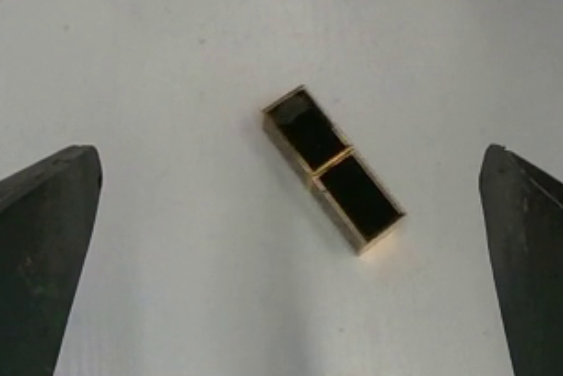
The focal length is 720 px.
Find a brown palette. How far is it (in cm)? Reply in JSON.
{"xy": [299, 127], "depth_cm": 31.5}
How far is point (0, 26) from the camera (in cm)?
34.7
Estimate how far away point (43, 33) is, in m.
0.35
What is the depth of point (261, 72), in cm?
34.9
